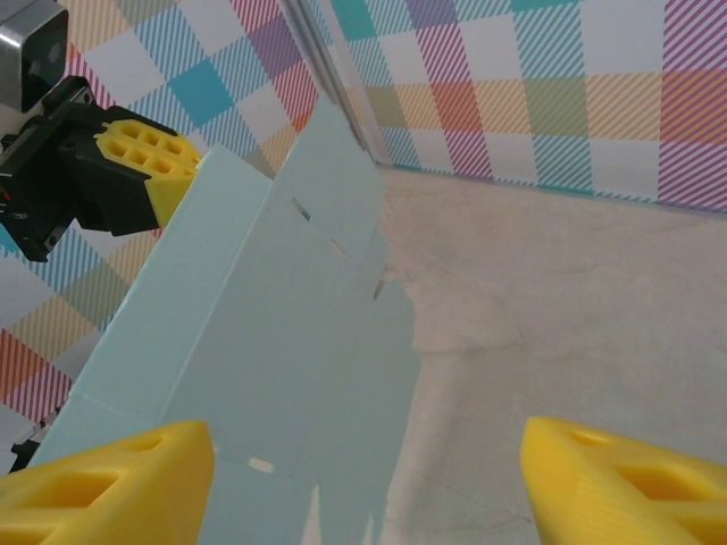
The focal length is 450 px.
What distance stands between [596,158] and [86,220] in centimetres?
62.7

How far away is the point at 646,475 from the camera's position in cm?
7.0

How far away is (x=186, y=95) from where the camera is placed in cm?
75.9

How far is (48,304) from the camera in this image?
711mm

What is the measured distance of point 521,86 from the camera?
0.633 m

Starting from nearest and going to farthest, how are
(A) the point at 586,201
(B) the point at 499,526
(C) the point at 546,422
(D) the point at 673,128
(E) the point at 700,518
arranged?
1. (E) the point at 700,518
2. (C) the point at 546,422
3. (B) the point at 499,526
4. (D) the point at 673,128
5. (A) the point at 586,201

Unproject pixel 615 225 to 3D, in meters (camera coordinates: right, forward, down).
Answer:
(0.337, 0.581, -0.064)

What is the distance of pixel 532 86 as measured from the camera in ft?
2.039

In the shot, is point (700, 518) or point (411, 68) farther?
point (411, 68)

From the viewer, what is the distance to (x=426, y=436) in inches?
18.47

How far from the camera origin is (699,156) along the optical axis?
1.729 feet

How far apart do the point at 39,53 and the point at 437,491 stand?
1.442 feet

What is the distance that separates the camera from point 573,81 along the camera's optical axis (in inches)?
22.63

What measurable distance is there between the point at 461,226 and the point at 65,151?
57.2 cm

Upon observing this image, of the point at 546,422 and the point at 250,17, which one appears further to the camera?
the point at 250,17

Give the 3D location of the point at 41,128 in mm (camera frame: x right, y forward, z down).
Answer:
(-167, 234, -77)

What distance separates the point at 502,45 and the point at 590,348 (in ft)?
1.381

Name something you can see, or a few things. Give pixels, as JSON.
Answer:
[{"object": "panel", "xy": [284, 341]}]
